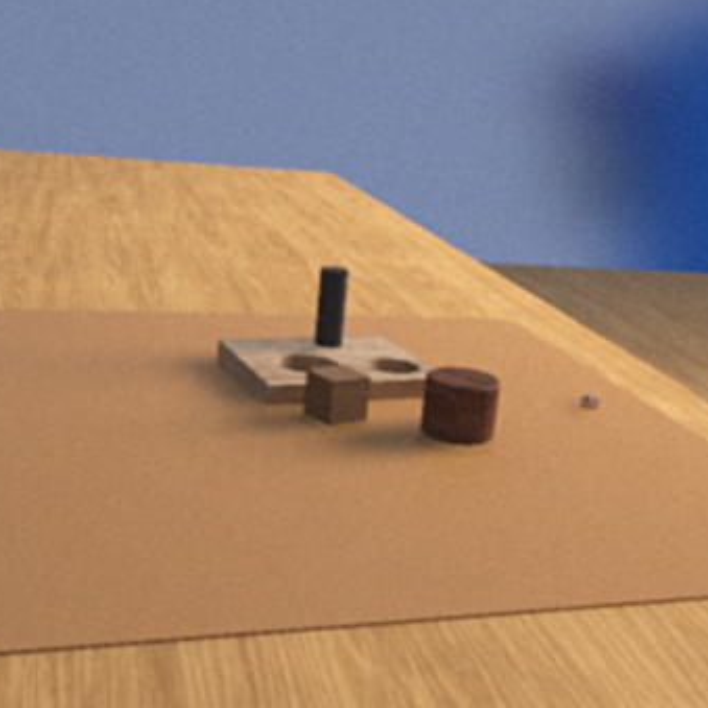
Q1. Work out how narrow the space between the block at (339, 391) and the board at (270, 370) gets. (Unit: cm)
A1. around 0.8 cm

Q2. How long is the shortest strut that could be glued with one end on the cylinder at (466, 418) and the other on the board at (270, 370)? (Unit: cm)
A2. around 3.9 cm

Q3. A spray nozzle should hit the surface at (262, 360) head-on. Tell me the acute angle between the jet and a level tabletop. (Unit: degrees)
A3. around 89°

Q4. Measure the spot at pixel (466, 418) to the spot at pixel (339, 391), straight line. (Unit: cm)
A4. around 6.7 cm

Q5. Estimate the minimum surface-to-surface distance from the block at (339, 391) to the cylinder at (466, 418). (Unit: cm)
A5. around 2.9 cm

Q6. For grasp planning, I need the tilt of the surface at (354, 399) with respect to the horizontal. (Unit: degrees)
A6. around 90°

